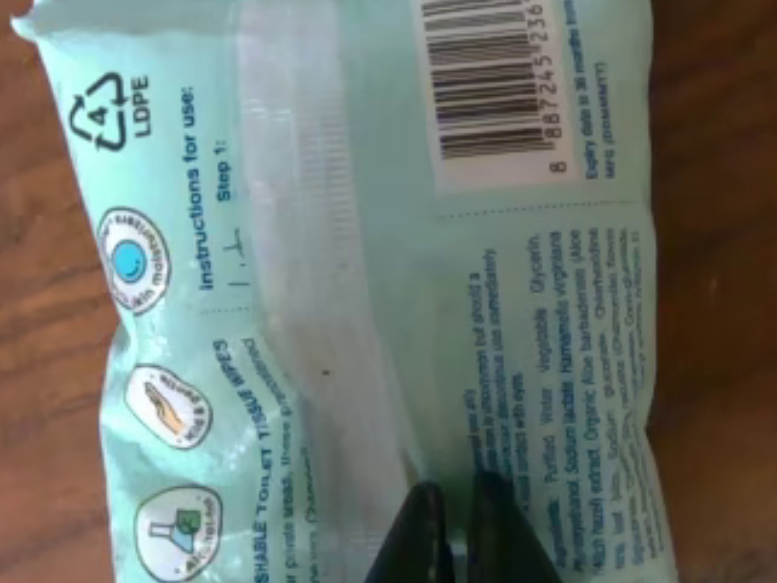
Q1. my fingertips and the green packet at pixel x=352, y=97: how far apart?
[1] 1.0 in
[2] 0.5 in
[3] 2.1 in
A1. 3

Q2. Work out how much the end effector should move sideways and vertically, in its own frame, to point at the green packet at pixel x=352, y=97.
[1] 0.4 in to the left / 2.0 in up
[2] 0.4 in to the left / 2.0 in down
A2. 1

